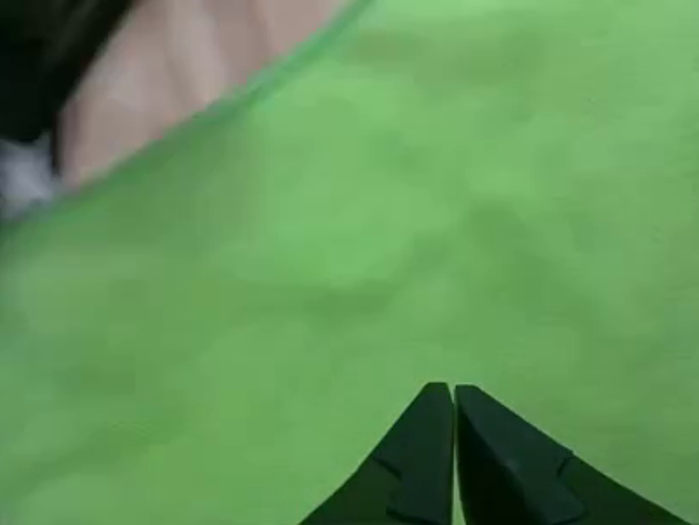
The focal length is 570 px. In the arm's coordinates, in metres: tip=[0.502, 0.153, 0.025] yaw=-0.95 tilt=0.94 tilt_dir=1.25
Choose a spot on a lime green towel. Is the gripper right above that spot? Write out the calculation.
Lime green towel: pixel (597, 206)
Spot straight below the gripper: (540, 428)
Gap right in the image ≈ 0.019 m
Gap up in the image ≈ 0.052 m
Image right, in the arm's axes = (cos(yaw), sin(yaw)) = (cos(-0.95), sin(-0.95)) = (0.582, -0.813)
Image up, in the arm's axes = (-sin(yaw), cos(yaw)) = (0.813, 0.582)
Move = gap right * image right + gap up * image up = 0.019 * (0.582, -0.813) + 0.052 * (0.813, 0.582) = (0.053, 0.015) m
New position = tip + move = (0.502, 0.153) + (0.053, 0.015) = (0.555, 0.168) m
Distance to move = sqrt(0.053^2 + 0.015^2) = 0.055 m
Lined up (within 0.02 m)? 0.055 >= 0.02, so no
